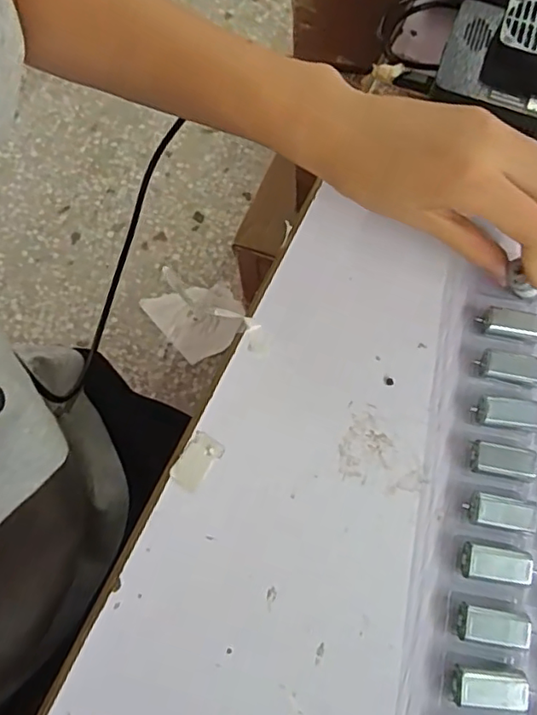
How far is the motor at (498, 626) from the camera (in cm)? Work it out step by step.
Edge pixels: (457, 621), (531, 635)
Physical size: about 3.1 cm
Size in the image = sqrt((531 - 457)^2 + (635 - 621)^2) = 75 px
Focal length: about 570 px
Distance from the camera = focal length * physical size / size in the image = 570 * 3.1 / 75 = 23.6 cm
